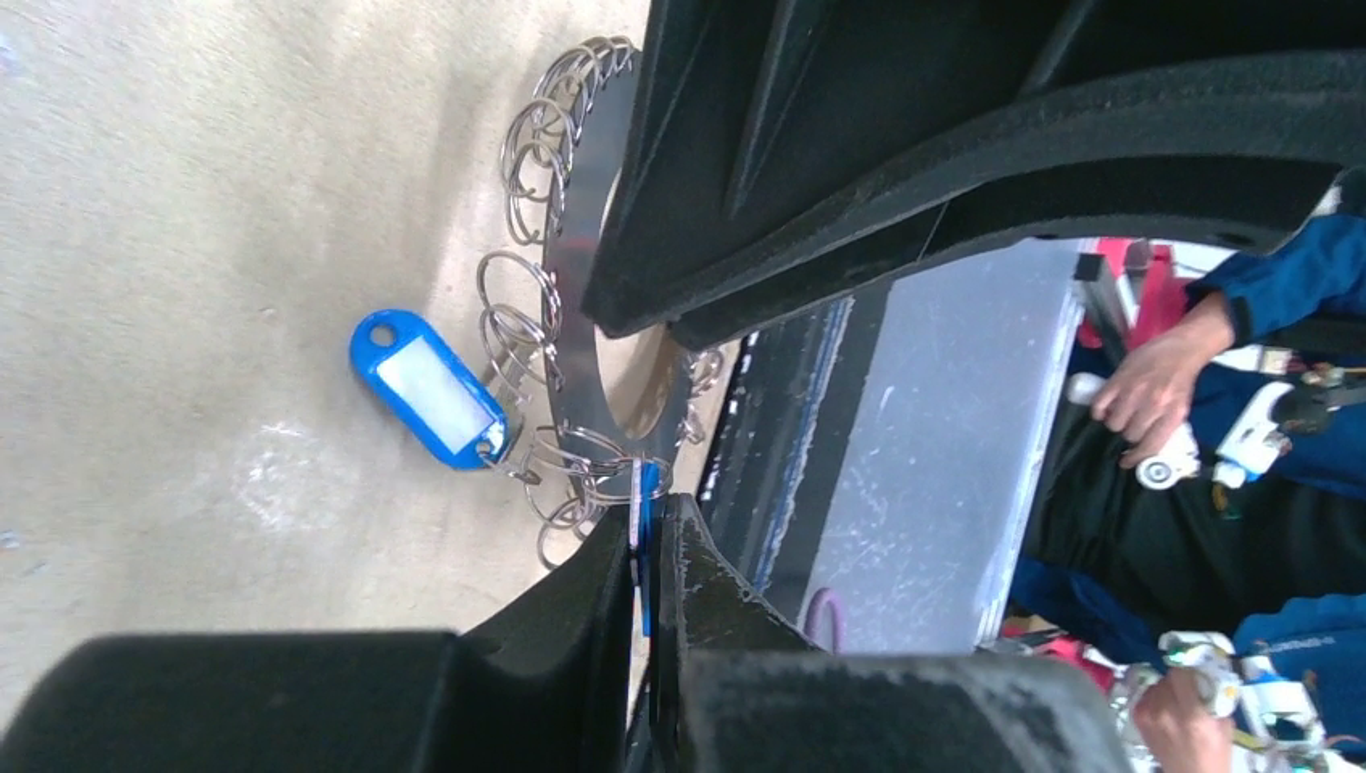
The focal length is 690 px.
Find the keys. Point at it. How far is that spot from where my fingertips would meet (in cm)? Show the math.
Where the fingertips would meet: at (656, 506), depth ~ 14.8 cm
Keys: at (427, 387), depth ~ 18.0 cm
Ahead = object depth - fingertip depth = 18.0 - 14.8 = 3.2 cm
Right of the fingertips ~ -6.2 cm
Down from the fingertips ~ -2.6 cm
Distance = sqrt(ahead**2 + right**2 + down**2) = sqrt(3.2**2 + (-6.2)**2 + (-2.6)**2) = 7.4 cm
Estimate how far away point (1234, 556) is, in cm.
93.5
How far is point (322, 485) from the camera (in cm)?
17.9
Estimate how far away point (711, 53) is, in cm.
11.8
